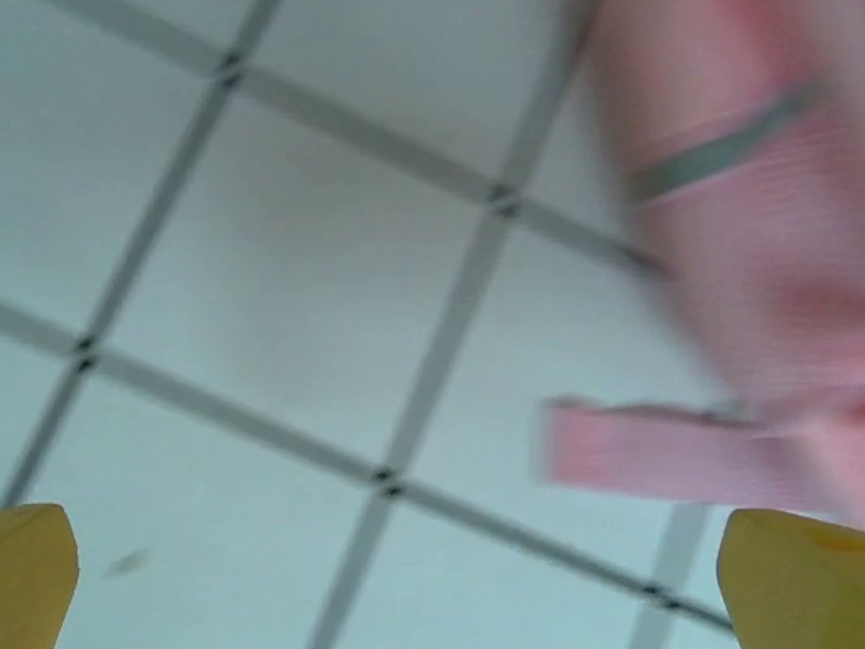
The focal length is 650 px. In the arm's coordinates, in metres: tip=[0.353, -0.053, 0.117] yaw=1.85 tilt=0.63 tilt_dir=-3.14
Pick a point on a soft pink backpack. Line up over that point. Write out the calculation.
Soft pink backpack: at (755, 37)
Spot straight below the gripper: (323, 464)
Error right in the picture ~ 0.107 m
Error up in the picture ~ 0.116 m
Picture right, in the arm's axes = (cos(yaw), sin(yaw)) = (cos(1.85), sin(1.85)) = (-0.276, 0.961)
Picture up, in the arm's axes = (-sin(yaw), cos(yaw)) = (-0.961, -0.276)
Move = error right * picture right + error up * picture up = 0.107 * (-0.276, 0.961) + 0.116 * (-0.961, -0.276) = (-0.141, 0.071) m
Goal = tip + move = (0.353, -0.053) + (-0.141, 0.071) = (0.212, 0.018) m
Length of the move = sqrt((-0.141)**2 + 0.071**2) = 0.158 m
Lined up already (within 0.02 m)? 0.158 >= 0.02, so no
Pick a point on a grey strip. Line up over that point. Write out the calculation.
Grey strip: at (121, 369)
Spot straight below the gripper: (323, 464)
Error right in the picture ~ -0.061 m
Error up in the picture ~ 0.029 m
Picture right, in the arm's axes = (cos(yaw), sin(yaw)) = (cos(1.85), sin(1.85)) = (-0.276, 0.961)
Picture up, in the arm's axes = (-sin(yaw), cos(yaw)) = (-0.961, -0.276)
Move = error right * picture right + error up * picture up = -0.061 * (-0.276, 0.961) + 0.029 * (-0.961, -0.276) = (-0.011, -0.067) m
Goal = tip + move = (0.353, -0.053) + (-0.011, -0.067) = (0.342, -0.120) m
Length of the move = sqrt((-0.011)**2 + (-0.067)**2) = 0.068 m
Lined up already (within 0.02 m)? 0.068 >= 0.02, so no
